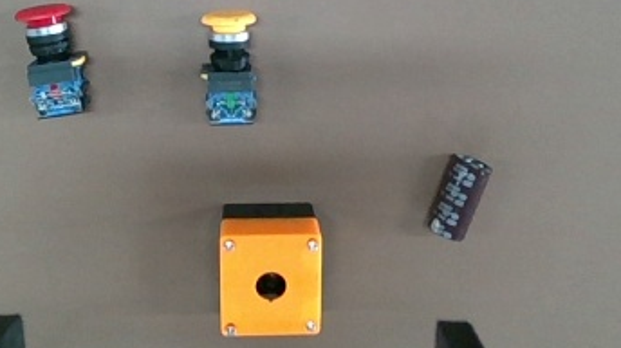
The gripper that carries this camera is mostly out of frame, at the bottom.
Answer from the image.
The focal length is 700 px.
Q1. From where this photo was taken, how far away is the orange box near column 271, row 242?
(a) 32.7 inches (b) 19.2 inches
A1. b

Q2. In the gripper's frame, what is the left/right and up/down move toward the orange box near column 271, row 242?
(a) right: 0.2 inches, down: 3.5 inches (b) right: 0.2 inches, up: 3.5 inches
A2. a

